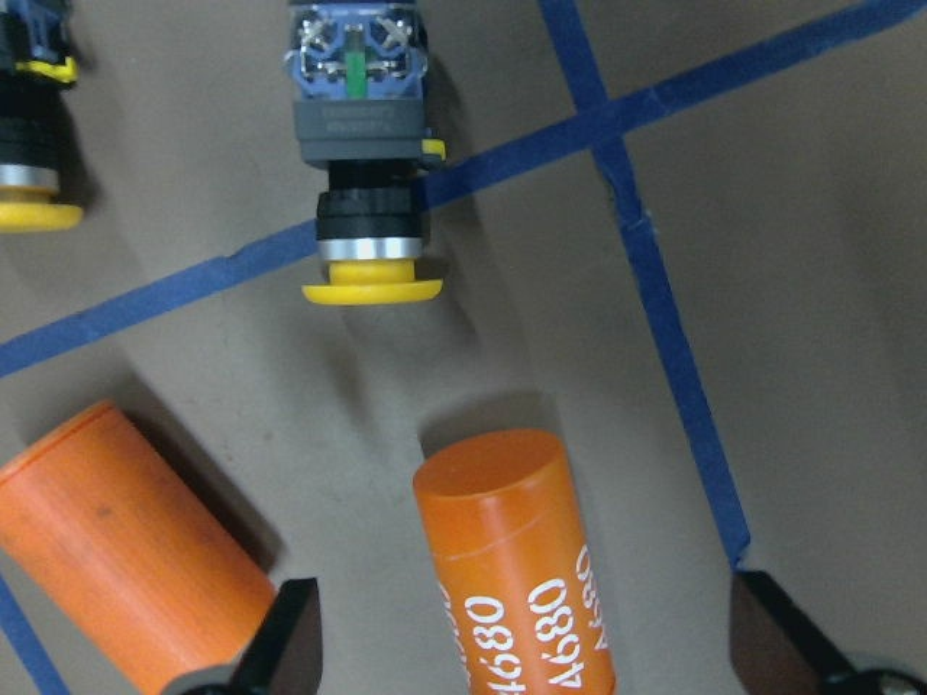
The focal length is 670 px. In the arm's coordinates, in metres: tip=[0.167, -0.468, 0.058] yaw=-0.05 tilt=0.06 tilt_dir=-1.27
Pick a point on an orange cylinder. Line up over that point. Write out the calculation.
Orange cylinder: pixel (497, 498)
Going straight down, the gripper lands at: (511, 546)
Offset right in the image ≈ -0.004 m
Offset up in the image ≈ 0.013 m
Image right, in the arm's axes = (cos(yaw), sin(yaw)) = (cos(-0.05), sin(-0.05)) = (0.999, -0.050)
Image up, in the arm's axes = (-sin(yaw), cos(yaw)) = (0.050, 0.999)
Move = offset right × image right + offset up × image up = -0.004 × (0.999, -0.050) + 0.013 × (0.050, 0.999) = (-0.003, 0.013) m
Target = tip + move = (0.167, -0.468) + (-0.003, 0.013) = (0.164, -0.455) m
Length of the move = √((-0.003)² + 0.013²) = 0.013 m
Lined up before moving (within 0.02 m)? 0.013 < 0.02, so yes
